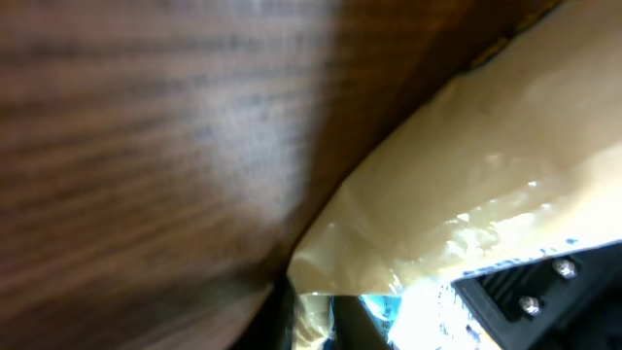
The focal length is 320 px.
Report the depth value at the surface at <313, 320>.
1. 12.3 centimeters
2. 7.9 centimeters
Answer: 2
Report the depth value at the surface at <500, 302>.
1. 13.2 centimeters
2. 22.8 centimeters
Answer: 1
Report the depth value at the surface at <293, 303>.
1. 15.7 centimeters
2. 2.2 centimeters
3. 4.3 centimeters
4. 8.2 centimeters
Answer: 4
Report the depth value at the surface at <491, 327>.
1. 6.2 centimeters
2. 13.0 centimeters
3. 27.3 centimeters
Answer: 2
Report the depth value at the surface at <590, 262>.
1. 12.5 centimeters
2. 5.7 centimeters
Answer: 1
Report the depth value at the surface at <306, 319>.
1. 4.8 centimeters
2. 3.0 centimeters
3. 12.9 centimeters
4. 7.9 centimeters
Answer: 4
